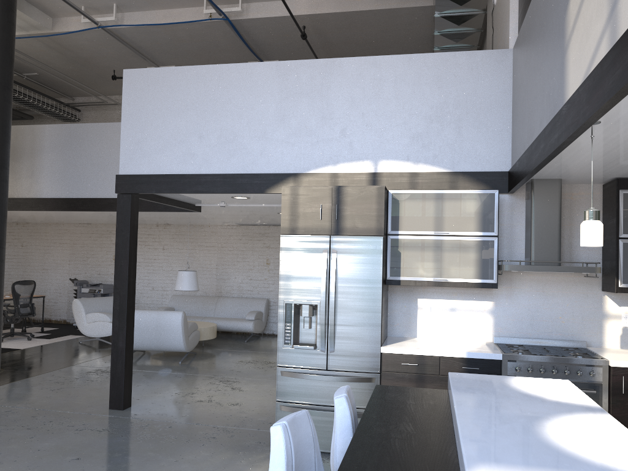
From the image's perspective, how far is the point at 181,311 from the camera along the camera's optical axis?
7.92 metres

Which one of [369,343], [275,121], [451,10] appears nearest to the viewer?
[369,343]

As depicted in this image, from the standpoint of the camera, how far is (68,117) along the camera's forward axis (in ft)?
39.5

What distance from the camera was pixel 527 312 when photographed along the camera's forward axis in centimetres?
474

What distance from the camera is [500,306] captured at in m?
4.79

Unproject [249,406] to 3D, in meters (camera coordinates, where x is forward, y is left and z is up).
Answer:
(5.75, 0.68, -1.72)

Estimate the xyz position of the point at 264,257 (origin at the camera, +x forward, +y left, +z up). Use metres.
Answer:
(11.39, 1.03, -0.29)

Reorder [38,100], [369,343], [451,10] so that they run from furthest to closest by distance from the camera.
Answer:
[38,100]
[451,10]
[369,343]

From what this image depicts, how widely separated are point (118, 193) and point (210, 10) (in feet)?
12.4

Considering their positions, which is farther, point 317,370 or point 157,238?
point 157,238

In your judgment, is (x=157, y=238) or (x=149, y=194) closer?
(x=149, y=194)

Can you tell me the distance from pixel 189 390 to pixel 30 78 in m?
8.17

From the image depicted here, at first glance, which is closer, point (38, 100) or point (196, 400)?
point (196, 400)

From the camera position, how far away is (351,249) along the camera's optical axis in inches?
173

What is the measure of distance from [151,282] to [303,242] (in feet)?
27.1

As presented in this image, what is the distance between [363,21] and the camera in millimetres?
8169

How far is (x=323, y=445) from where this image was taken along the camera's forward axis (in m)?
4.38

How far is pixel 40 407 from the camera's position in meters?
5.52

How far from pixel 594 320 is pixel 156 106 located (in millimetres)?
4593

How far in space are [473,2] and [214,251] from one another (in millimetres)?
7066

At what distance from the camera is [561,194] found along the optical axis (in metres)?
4.45

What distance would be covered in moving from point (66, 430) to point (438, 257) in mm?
3593

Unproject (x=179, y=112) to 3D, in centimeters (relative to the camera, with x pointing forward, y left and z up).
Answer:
(549, 135, 133)
